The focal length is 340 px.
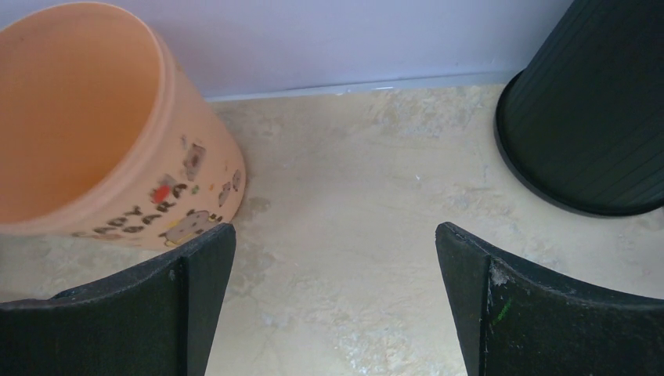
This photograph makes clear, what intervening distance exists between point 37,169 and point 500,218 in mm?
555

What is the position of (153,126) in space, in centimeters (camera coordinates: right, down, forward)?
(-15.7, -5.6, 28.5)

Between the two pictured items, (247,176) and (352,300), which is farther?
(247,176)

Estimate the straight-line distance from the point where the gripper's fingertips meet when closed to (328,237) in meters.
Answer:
0.33

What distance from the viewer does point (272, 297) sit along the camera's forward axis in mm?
465

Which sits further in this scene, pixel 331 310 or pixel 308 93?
pixel 308 93

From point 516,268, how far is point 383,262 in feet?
1.19

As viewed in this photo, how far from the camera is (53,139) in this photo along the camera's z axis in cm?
39.7

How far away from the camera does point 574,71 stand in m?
0.31

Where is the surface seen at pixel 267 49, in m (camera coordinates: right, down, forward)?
(-0.103, -0.207, 0.488)

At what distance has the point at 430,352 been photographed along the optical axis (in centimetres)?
40.5

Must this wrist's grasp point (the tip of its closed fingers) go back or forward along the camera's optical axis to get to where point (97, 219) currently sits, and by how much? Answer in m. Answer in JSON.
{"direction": "forward", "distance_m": 0.152}

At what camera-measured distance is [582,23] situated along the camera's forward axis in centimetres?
29.1

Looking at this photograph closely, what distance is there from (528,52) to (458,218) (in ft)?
0.82

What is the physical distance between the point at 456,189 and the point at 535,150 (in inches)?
4.19

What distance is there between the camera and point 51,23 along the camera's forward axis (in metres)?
0.35

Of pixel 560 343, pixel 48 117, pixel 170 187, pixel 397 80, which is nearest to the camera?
pixel 560 343

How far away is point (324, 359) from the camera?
0.43 meters

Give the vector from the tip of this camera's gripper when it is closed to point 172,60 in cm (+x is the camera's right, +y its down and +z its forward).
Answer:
(-15.1, -13.7, 15.8)

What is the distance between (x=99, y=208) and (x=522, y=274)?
32.7 cm

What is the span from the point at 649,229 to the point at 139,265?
521 millimetres

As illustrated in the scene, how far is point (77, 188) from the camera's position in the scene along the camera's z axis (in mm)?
420

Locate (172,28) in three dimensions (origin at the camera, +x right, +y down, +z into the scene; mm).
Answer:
(-226, -224, 457)

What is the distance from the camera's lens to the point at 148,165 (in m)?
0.30

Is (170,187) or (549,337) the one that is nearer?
(549,337)

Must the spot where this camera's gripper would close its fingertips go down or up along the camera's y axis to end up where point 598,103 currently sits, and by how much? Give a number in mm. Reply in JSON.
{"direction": "up", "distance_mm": 95}

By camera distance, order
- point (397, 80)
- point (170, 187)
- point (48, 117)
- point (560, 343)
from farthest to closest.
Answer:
point (397, 80) > point (48, 117) > point (170, 187) > point (560, 343)
